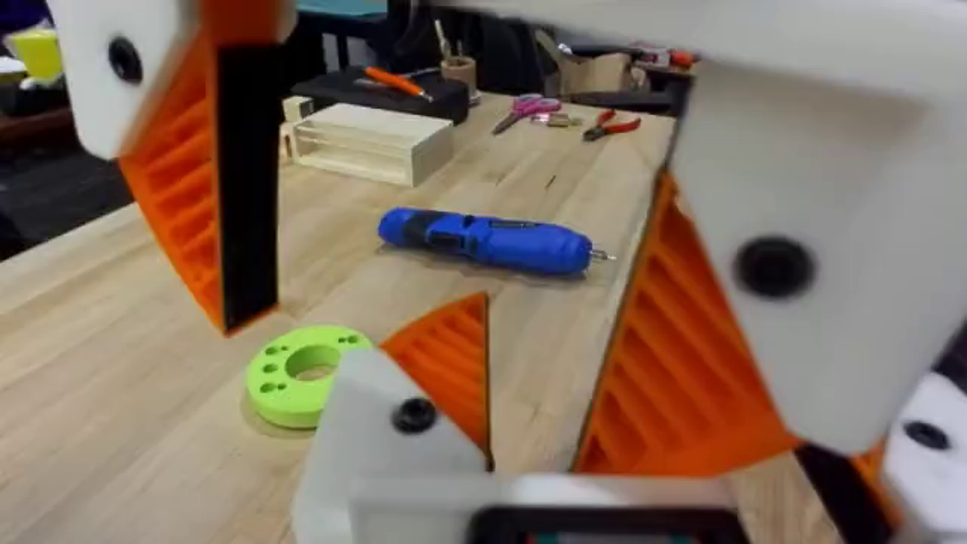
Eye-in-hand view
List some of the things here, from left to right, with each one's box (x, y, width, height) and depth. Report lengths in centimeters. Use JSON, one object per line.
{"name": "yellow cup", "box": [8, 29, 54, 53], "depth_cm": 131.0}
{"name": "lime green plastic ring", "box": [246, 326, 127, 103], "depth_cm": 36.9}
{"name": "wooden box", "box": [290, 104, 163, 83], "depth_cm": 70.6}
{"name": "black case", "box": [292, 66, 178, 58], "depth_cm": 84.2}
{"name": "orange pen", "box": [364, 66, 70, 37], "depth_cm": 80.5}
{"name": "blue electric screwdriver", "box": [378, 207, 237, 68], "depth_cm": 49.4}
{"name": "wooden cup", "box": [441, 56, 36, 39], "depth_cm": 92.2}
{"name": "pink-handled scissors", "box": [493, 94, 69, 40], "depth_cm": 93.3}
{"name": "red-handled pliers", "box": [583, 109, 59, 33], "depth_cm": 84.0}

